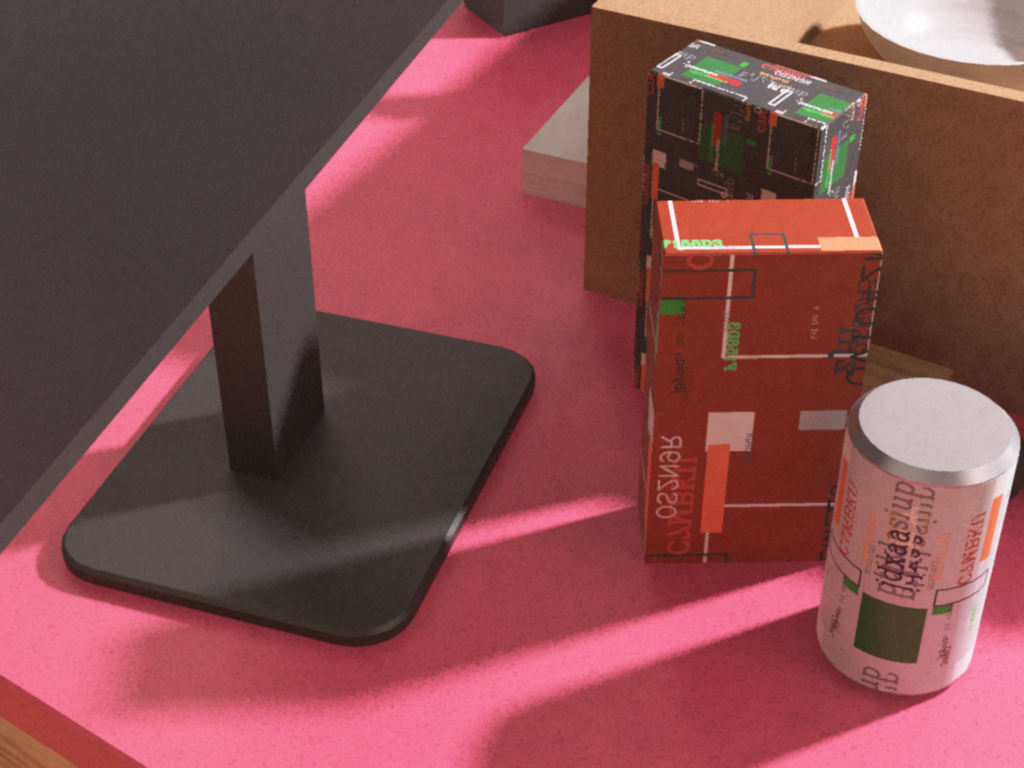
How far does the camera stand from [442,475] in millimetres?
809

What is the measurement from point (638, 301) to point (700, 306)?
0.159m

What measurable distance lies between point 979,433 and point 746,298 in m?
0.105

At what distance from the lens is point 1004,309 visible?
0.831 metres

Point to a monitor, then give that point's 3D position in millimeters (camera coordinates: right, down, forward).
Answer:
[139,247], at (-133, -49, 610)

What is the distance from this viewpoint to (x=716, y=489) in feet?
2.453

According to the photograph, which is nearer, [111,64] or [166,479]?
[111,64]

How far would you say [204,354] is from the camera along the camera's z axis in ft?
2.964

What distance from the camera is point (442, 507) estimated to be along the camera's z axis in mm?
791

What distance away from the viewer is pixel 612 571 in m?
0.771

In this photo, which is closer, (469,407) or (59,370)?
(59,370)

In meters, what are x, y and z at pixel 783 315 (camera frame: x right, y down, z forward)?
(0.110, -0.028, 0.692)

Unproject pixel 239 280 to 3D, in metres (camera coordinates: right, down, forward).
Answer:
(-0.118, -0.045, 0.740)

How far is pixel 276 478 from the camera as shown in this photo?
0.805 metres

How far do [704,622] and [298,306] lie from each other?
23.4 centimetres

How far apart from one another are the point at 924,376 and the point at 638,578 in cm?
16.5

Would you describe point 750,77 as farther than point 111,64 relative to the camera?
Yes

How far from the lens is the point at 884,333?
87.2 centimetres
